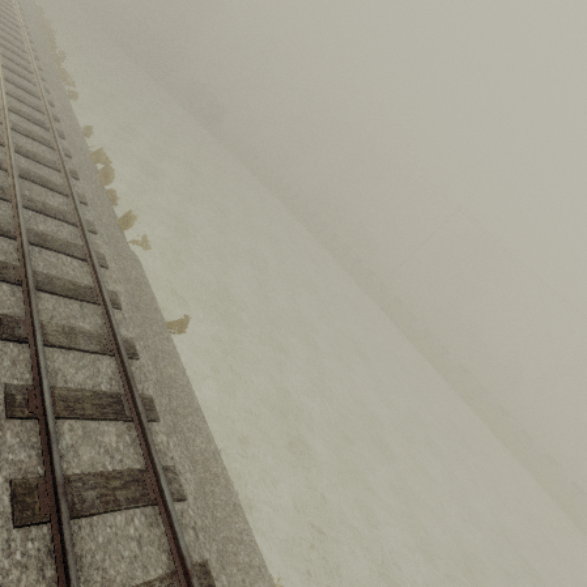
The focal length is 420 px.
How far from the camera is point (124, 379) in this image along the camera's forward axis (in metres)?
7.35

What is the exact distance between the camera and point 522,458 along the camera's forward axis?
93.9ft

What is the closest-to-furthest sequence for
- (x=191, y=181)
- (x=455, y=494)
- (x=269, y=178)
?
(x=455, y=494) → (x=191, y=181) → (x=269, y=178)

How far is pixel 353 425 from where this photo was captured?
1614 centimetres

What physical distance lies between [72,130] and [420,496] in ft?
61.0

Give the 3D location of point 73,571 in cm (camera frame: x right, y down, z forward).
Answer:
(-238, 299, 453)

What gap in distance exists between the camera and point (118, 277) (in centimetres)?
978

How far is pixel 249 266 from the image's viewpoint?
71.6 ft

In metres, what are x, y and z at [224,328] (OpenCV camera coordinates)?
(-2.48, 1.20, 14.63)

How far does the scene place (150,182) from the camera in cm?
2084

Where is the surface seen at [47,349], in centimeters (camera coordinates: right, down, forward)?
(-407, 92, 669)

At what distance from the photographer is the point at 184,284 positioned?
15017mm

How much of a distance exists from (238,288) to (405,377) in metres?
13.2

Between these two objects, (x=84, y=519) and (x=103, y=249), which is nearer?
(x=84, y=519)

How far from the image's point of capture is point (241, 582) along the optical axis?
6.45 meters

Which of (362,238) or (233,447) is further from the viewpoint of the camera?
(362,238)

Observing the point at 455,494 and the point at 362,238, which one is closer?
the point at 455,494

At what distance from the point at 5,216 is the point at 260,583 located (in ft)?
27.7

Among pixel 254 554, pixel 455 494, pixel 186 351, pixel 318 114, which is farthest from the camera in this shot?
pixel 318 114
